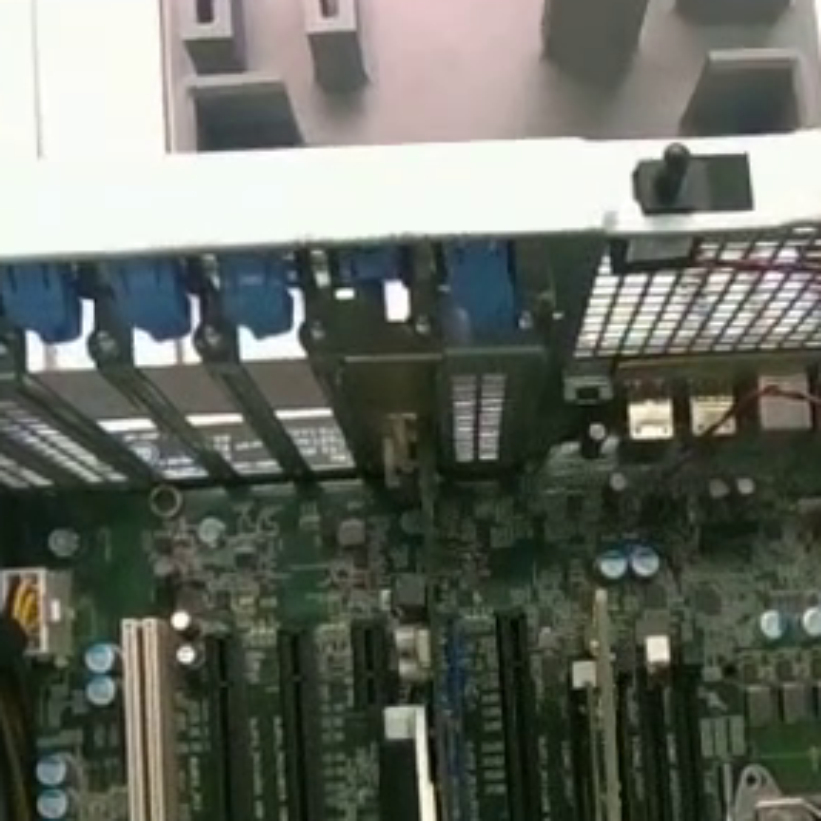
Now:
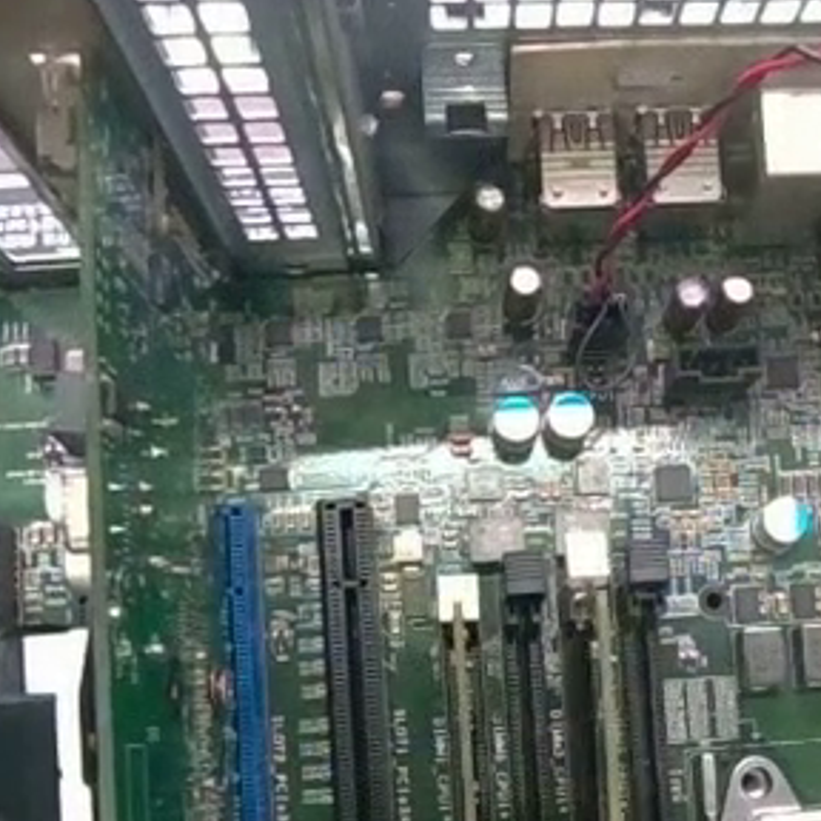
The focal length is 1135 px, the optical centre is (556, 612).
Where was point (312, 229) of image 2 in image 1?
[495, 455]
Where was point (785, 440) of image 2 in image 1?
[773, 572]
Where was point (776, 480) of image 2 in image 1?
[768, 597]
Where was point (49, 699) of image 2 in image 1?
[410, 741]
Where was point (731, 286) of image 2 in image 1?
[741, 484]
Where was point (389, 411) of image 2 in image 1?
[533, 556]
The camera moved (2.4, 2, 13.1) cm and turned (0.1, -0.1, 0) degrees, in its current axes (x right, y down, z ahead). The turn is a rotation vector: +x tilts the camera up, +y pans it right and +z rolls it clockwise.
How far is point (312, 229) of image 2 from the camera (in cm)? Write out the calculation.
Same point in image 1: (495, 455)
Lens distortion: small
With the camera's turn undone = (495, 455) rotated by (-0.1, 0.1, 0) degrees = (497, 457)
Shift in y = 457 - 229 = 228 px
Pixels from centre = 457 - 612 = -155 px
Depth = (focal length * move down - pixels from centre * move ahead) / shift = (1135 * 2 - (-155) * 13.1) / 228 = (2270 - (-2030.5)) / 228 = 4300.5 / 228 = 18.9 cm
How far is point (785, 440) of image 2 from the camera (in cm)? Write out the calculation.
Same point in image 1: (773, 572)
Lens distortion: small
With the camera's turn undone = (773, 572) rotated by (-0.1, 0.1, 0) degrees = (775, 574)
Shift in y = 574 - 440 = 134 px
Pixels from centre = 574 - 612 = -38 px
Depth = (focal length * move down - pixels from centre * move ahead) / shift = (1135 * 2 - (-38) * 13.1) / 134 = (2270 - (-497.8)) / 134 = 2767.8 / 134 = 20.7 cm
